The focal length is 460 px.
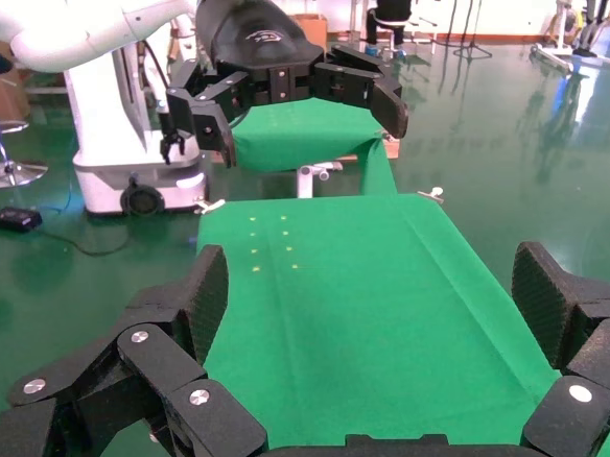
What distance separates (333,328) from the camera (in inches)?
29.30

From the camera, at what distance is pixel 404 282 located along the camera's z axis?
0.833 m

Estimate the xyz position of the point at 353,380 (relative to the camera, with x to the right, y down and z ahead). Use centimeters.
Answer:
(7.1, 22.1, 65.7)

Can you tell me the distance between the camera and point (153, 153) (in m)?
1.920

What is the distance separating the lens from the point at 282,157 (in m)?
1.419

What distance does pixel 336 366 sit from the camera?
67.7cm

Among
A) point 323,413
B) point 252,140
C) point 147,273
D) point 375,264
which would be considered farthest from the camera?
point 147,273

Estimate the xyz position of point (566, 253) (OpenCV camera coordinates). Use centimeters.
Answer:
(110.7, 10.4, 183.7)

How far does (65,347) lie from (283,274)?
1.012m

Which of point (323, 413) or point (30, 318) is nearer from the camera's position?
point (323, 413)

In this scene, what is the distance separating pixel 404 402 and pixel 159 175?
5.184 feet

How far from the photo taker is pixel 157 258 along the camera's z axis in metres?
1.868

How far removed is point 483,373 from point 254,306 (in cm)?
38.3

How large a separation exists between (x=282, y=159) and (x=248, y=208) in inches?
15.74

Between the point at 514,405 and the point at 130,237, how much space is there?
1751mm

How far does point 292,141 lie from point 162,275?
77.1 cm

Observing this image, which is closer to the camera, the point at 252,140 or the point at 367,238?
the point at 367,238

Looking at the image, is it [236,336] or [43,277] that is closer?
[236,336]

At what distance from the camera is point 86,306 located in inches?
65.56

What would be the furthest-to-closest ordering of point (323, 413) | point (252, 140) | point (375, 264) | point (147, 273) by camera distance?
point (147, 273), point (252, 140), point (375, 264), point (323, 413)

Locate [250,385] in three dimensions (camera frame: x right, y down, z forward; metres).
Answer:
(-0.077, 0.223, 0.653)

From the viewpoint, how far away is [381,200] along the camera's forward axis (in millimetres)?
1086

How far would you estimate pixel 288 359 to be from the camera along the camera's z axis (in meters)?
0.691
